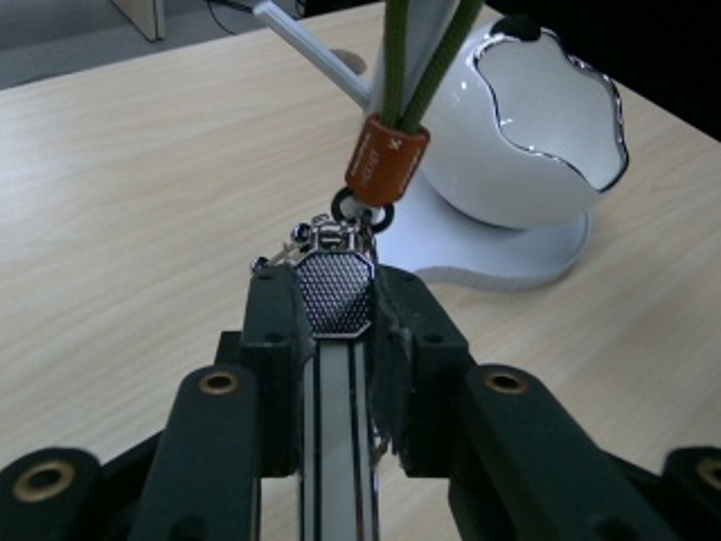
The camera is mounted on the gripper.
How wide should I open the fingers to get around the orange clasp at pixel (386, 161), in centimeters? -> For the orange clasp at pixel (386, 161), the width is 2 cm.
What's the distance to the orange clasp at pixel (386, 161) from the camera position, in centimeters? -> From the viewpoint of this photo, the orange clasp at pixel (386, 161) is 18 cm away.
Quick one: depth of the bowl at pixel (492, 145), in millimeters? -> The bowl at pixel (492, 145) lies at roughly 264 mm from the camera.
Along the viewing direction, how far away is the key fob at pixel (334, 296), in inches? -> The key fob at pixel (334, 296) is at a depth of 4 in.
